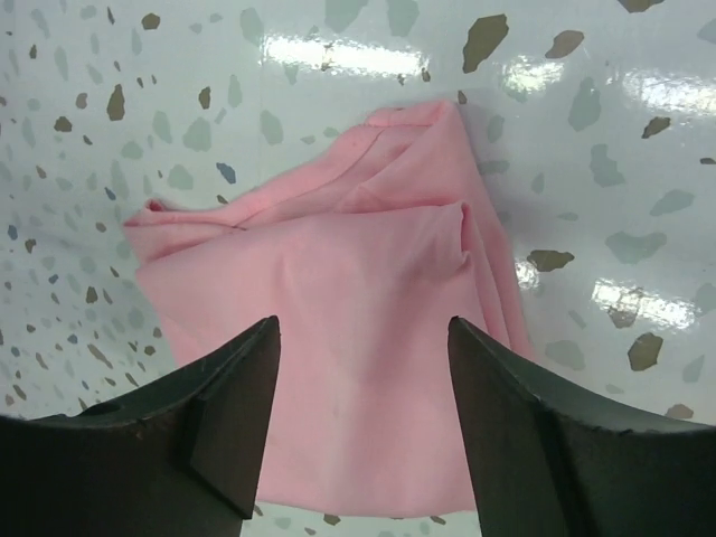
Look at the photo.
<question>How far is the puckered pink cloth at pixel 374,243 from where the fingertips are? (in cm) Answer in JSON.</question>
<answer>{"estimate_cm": 5.0}</answer>
